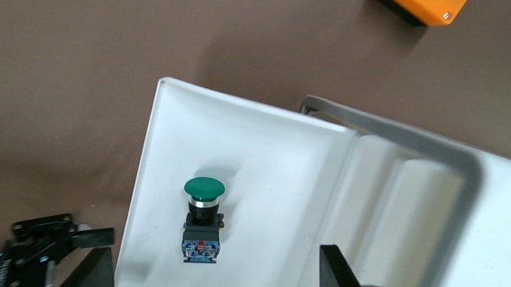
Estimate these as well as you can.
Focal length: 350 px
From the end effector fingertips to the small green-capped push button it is 16.6cm.
